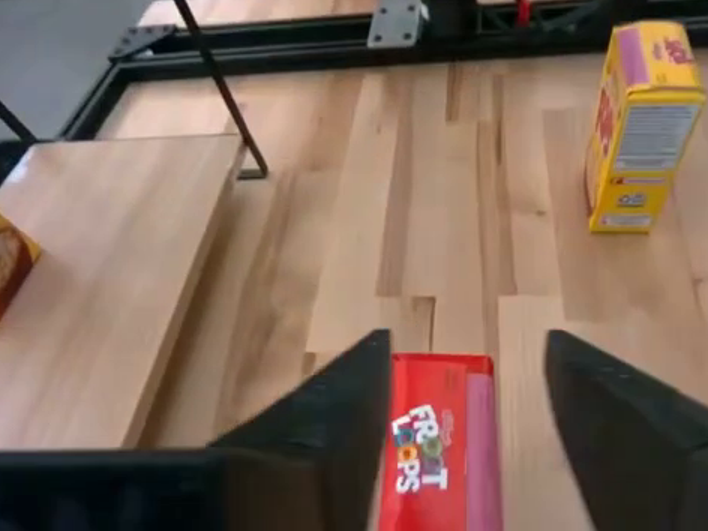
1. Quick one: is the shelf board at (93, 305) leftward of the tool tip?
Yes.
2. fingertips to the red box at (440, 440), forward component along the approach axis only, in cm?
~3.9 centimeters.
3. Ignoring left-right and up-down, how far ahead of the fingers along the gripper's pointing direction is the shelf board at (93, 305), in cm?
~19.0 centimeters.
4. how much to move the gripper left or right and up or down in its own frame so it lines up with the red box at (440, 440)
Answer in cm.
0.5 centimeters left, 5.7 centimeters down.
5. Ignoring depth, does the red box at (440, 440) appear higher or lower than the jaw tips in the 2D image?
Lower.
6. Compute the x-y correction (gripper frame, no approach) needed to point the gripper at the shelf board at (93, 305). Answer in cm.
22.8 centimeters left, 7.7 centimeters down.
